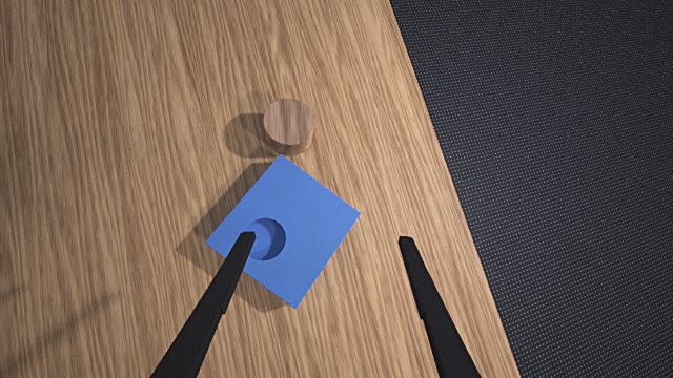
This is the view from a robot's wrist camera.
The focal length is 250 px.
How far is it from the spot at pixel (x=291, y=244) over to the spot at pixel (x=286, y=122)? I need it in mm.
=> 118 mm
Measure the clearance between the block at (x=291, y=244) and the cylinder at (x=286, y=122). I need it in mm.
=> 7 mm
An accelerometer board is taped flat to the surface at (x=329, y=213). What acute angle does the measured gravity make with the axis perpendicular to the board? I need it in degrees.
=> 0 deg
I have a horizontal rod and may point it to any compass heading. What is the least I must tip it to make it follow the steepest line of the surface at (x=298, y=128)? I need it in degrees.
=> 0 deg
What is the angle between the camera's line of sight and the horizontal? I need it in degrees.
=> 75 deg
